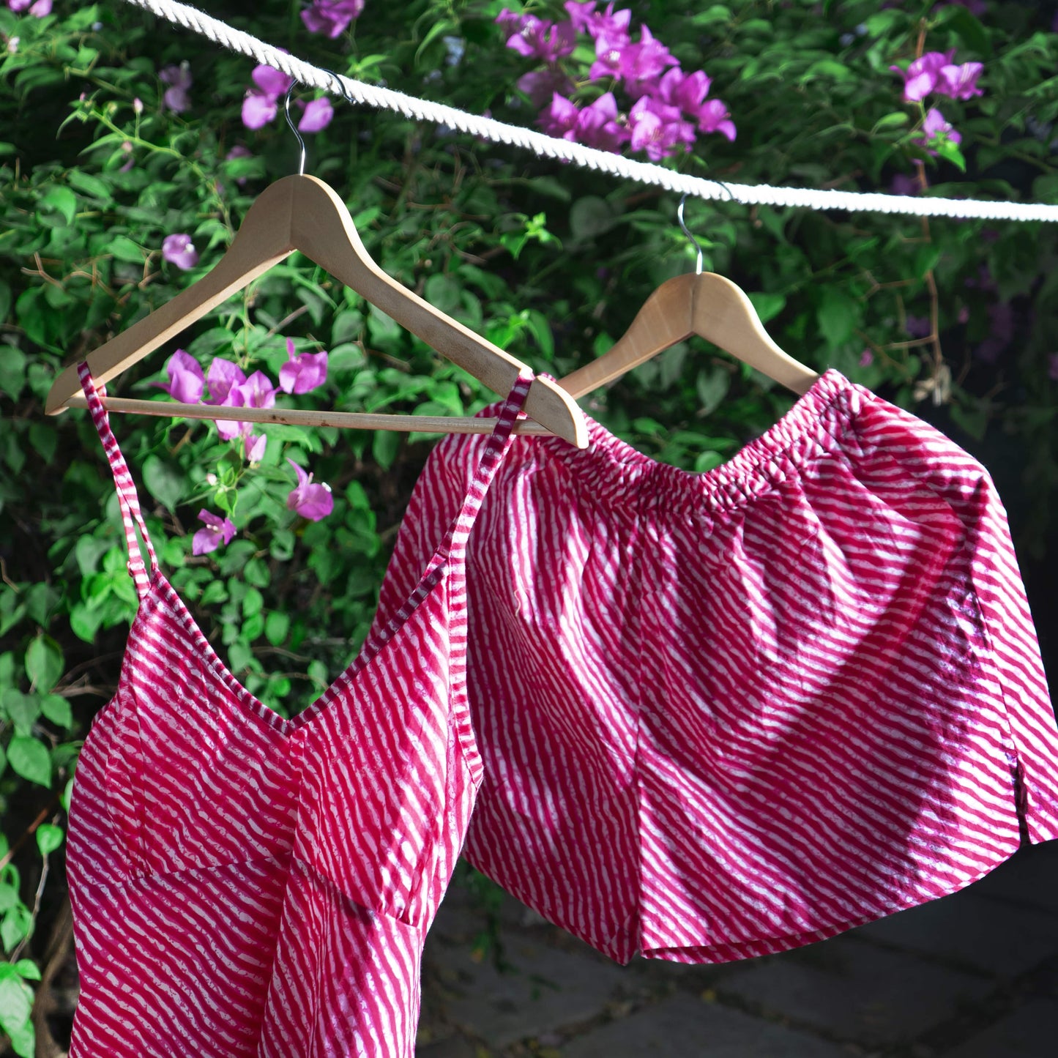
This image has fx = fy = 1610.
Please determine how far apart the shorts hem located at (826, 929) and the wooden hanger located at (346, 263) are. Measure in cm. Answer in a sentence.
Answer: distance from the shorts hem located at (826, 929) to the wooden hanger located at (346, 263) is roughly 70 cm
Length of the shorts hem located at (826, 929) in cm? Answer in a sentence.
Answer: The estimate for the length of the shorts hem located at (826, 929) is 38 cm.
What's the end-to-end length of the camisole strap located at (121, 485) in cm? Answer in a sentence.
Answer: In the real world, the longest dimension of the camisole strap located at (121, 485) is about 19 cm.
